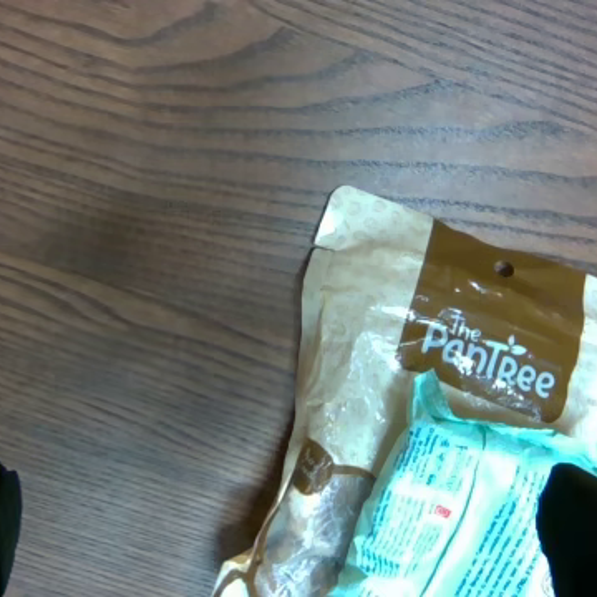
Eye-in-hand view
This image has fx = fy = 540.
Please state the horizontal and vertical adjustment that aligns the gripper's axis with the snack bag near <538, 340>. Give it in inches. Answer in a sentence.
To center the snack bag near <538, 340> on the tool axis, the gripper moves 4.2 in to the right and 1.3 in down.
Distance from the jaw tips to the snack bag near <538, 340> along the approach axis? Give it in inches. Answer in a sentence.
The forward offset of the snack bag near <538, 340> from the gripper's fingertips along the approach axis is 4.4 in.
